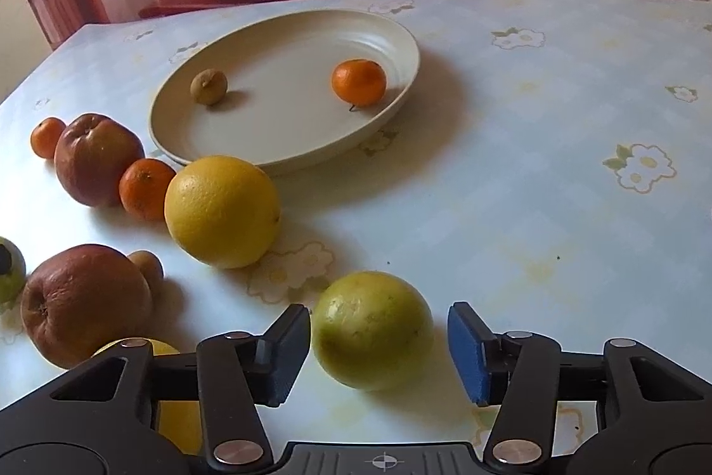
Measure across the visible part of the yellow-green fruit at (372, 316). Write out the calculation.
Real span: about 3.8 cm
Endpoints: (372, 271), (372, 390)
Span in the image = 390 - 271 = 119 px
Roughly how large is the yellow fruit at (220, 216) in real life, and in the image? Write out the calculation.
Real span: about 5.3 cm
Endpoints: (206, 263), (238, 159)
Span in the image = sqrt((238 - 206)^2 + (263 - 159)^2) = 109 px
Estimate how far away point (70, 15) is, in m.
0.65
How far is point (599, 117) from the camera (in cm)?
28.3
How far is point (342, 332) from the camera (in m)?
0.14
